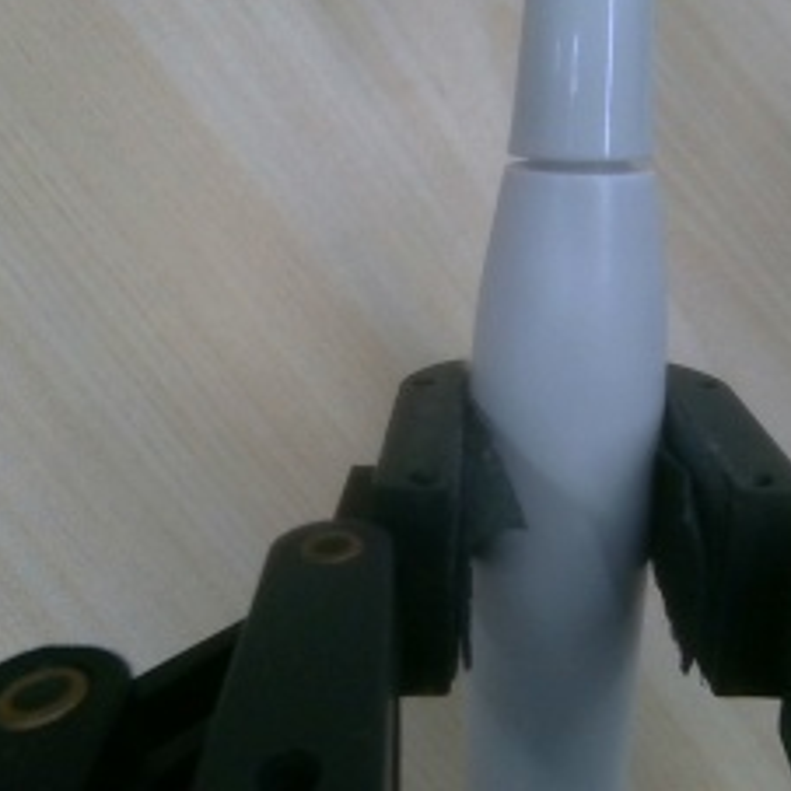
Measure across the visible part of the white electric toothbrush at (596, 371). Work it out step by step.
Actual size ≈ 2.2 cm
Opposite edges: (474, 370), (663, 372)
Size in pixels = √((663 − 474)² + (372 − 370)²) = 189 px
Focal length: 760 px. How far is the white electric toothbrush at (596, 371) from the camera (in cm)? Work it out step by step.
Distance from the camera = focal length × actual size ÷ size in pixels = 760 × 2.2 ÷ 189 = 8.8 cm
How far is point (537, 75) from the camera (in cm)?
8.0
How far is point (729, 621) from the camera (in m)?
0.076
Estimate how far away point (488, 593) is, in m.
0.096
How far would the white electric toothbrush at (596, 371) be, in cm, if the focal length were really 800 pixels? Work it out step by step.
Distance from the camera = focal length × actual size ÷ size in pixels = 800 × 2.2 ÷ 189 = 9.3 cm
